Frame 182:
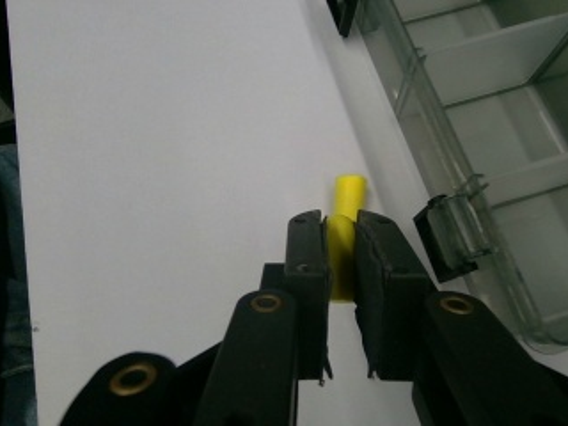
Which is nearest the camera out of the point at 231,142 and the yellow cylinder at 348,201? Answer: the yellow cylinder at 348,201
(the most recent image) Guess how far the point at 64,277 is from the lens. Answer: about 15.9 cm
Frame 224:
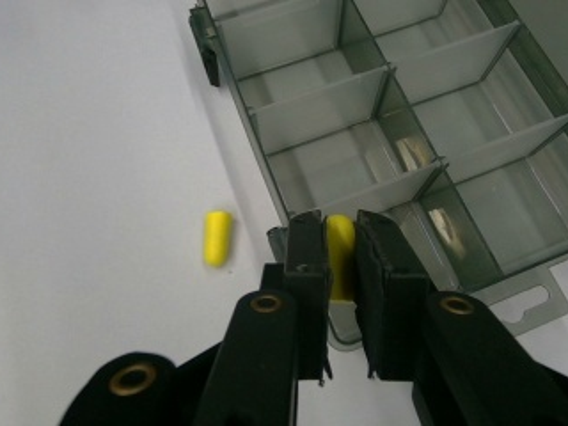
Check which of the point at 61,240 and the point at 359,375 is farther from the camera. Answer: the point at 61,240
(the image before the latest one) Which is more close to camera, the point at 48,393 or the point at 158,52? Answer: the point at 48,393
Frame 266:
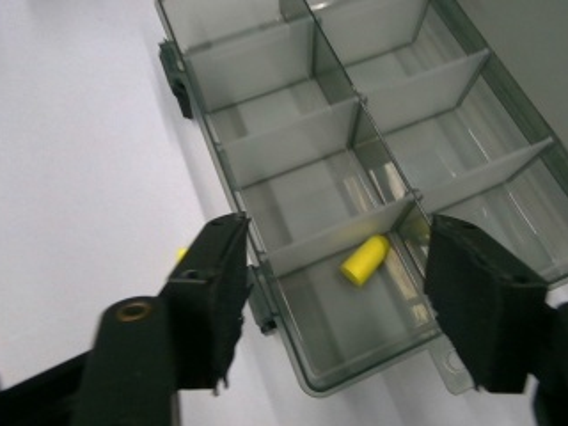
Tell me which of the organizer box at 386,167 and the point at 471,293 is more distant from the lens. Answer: the organizer box at 386,167
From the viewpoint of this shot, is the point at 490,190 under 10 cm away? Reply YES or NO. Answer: NO
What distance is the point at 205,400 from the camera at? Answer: about 16.3 cm
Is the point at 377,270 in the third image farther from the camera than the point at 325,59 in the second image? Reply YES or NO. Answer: NO
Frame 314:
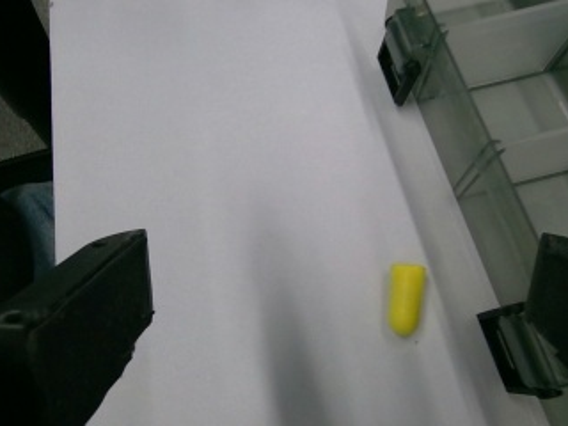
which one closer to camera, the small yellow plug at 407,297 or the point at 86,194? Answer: the small yellow plug at 407,297
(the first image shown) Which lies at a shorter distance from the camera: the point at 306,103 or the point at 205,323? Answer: the point at 205,323
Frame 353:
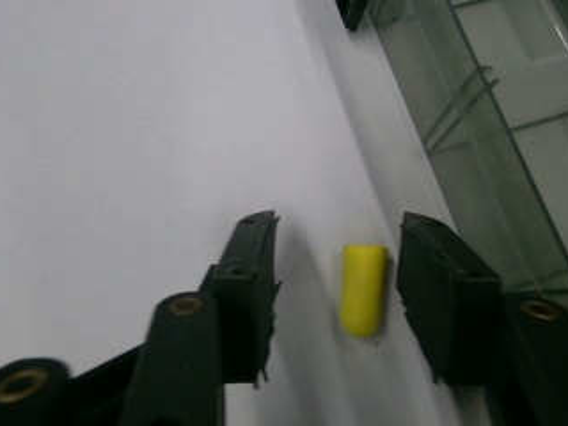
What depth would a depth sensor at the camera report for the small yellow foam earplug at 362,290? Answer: about 10.1 cm
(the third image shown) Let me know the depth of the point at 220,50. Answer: about 17.2 cm
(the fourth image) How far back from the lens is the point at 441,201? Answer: about 15.6 cm
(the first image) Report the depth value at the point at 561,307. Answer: about 13.8 cm
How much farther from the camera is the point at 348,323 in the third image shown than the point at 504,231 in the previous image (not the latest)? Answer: 5.2 cm
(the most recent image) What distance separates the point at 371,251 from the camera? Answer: about 10.2 cm
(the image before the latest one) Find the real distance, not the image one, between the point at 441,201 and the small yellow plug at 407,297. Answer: about 4.6 cm
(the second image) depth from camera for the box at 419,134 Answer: about 15.4 cm
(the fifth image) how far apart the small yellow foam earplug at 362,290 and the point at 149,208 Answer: about 6.7 cm
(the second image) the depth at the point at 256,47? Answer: about 19.1 cm
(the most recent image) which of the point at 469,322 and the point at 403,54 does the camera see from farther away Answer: the point at 403,54
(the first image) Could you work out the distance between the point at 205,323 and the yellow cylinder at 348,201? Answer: about 7.2 cm
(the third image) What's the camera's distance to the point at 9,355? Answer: about 17.3 cm
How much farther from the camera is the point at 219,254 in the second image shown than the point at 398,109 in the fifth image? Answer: 5.1 cm
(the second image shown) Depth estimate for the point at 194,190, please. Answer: about 19.4 cm
